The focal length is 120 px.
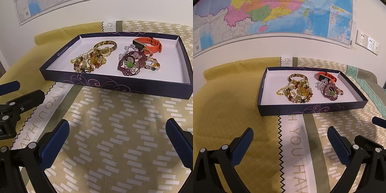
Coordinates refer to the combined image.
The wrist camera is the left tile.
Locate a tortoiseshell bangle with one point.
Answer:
(108, 45)

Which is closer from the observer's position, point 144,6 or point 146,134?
point 146,134

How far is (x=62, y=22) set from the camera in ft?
1.437

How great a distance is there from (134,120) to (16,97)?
0.906 ft

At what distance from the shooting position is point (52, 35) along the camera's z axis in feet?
1.570

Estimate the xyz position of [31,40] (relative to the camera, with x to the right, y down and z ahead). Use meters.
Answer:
(-0.432, -0.334, 0.615)

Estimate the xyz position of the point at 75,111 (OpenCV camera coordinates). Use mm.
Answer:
(-33, 24, 183)

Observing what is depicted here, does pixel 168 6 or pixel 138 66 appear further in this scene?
pixel 168 6

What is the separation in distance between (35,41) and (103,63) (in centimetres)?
52.8

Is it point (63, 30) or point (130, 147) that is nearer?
point (130, 147)

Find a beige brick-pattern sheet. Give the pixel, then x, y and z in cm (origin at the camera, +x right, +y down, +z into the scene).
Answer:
(135, 145), at (4.3, 5.9, 12.5)

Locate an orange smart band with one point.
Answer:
(152, 43)

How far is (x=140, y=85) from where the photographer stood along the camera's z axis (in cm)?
16.1

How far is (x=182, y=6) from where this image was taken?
20.7 centimetres

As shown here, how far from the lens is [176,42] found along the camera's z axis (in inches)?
9.02

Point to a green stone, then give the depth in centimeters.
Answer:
[129,64], 20.3 centimeters

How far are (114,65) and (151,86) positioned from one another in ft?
0.337

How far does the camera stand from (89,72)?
0.235 meters

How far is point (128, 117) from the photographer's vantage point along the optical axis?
0.504 ft

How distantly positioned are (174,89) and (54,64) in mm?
264

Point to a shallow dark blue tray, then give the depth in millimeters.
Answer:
(135, 88), 168 millimeters

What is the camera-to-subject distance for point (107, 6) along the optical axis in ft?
1.046
